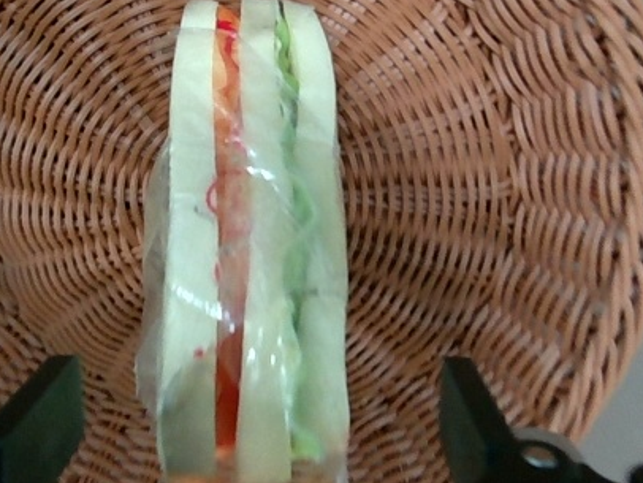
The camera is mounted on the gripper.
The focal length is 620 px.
Quick one: fingertip distance to the sandwich seen at column 247, row 255? Measure in inches. Reply in plain English.
Answer: Right now, the sandwich seen at column 247, row 255 is 1.4 inches from the gripper tips.
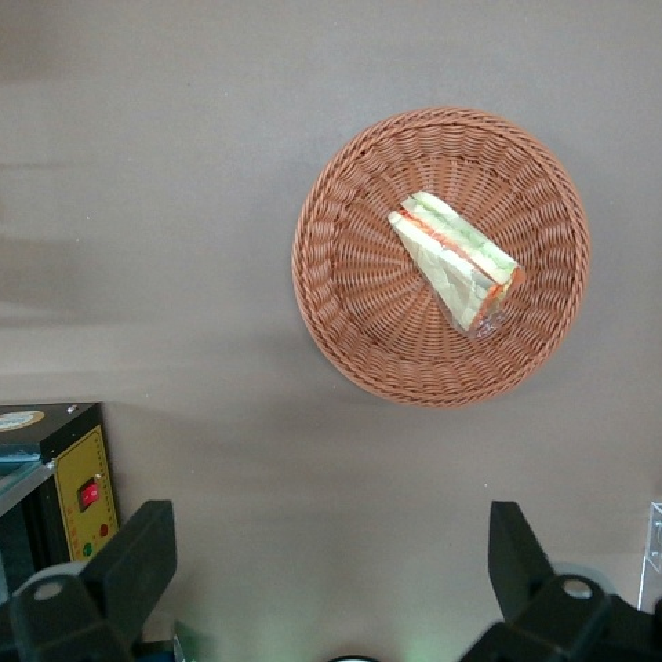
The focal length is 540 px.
Quick one: fingertip distance to the sandwich seen at column 457, row 264? Measure in inches. Reply in plain English.
Answer: Right now, the sandwich seen at column 457, row 264 is 13.4 inches from the gripper tips.
